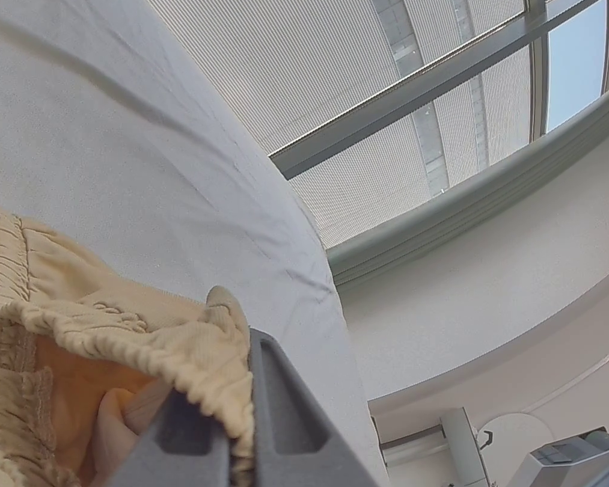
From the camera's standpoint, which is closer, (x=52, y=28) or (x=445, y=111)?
(x=52, y=28)

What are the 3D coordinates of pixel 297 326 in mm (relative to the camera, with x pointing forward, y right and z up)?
(786, -13, -204)

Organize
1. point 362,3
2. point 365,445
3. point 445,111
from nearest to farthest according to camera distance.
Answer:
point 365,445 < point 362,3 < point 445,111

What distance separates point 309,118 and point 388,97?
397 mm

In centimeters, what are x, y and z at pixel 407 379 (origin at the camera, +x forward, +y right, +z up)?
(196.5, 66.5, -86.1)

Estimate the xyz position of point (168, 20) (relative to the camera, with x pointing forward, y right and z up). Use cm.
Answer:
(90.2, -49.0, 83.7)

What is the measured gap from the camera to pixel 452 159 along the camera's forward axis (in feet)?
5.691

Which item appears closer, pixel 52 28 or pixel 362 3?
pixel 52 28

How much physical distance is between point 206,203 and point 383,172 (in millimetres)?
1282

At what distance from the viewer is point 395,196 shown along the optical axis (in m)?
1.830

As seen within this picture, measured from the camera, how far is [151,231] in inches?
15.47

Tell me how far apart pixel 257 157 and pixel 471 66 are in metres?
1.116

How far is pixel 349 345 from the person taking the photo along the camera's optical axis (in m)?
1.250

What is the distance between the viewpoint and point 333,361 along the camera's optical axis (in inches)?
38.02

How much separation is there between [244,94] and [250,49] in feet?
0.683

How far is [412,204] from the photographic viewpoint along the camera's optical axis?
192.8cm

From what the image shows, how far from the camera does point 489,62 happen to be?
1286 mm

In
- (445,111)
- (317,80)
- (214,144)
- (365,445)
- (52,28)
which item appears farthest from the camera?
(445,111)

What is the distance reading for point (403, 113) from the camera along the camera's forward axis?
1402 millimetres

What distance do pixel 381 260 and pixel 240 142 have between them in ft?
4.477

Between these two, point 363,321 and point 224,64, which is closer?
point 224,64

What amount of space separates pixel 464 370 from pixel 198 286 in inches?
83.84

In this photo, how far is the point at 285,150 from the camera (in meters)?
1.524
